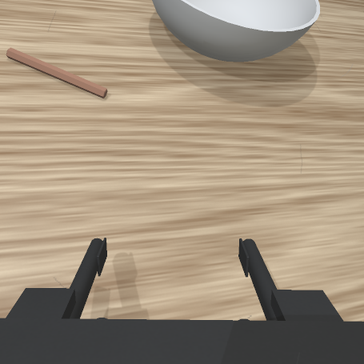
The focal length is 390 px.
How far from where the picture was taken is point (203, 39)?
0.285 metres

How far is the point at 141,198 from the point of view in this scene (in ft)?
0.742

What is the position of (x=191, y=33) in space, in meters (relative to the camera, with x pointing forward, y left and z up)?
(0.285, -0.007, 0.108)

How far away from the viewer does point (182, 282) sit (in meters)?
0.202

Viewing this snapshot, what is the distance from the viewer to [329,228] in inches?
9.91

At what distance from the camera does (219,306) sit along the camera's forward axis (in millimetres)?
199

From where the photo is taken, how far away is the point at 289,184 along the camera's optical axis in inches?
10.47

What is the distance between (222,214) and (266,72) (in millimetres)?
163

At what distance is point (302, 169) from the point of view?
279mm

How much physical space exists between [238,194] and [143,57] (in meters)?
0.139

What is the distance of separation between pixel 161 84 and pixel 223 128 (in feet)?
0.191

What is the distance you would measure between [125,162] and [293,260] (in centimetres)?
11.4

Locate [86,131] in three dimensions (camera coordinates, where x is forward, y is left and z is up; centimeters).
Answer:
(24.6, 6.1, 3.2)

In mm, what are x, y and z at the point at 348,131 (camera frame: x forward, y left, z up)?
(320, -133, 40)

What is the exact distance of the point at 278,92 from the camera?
32.7cm

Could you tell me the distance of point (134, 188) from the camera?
0.752 ft
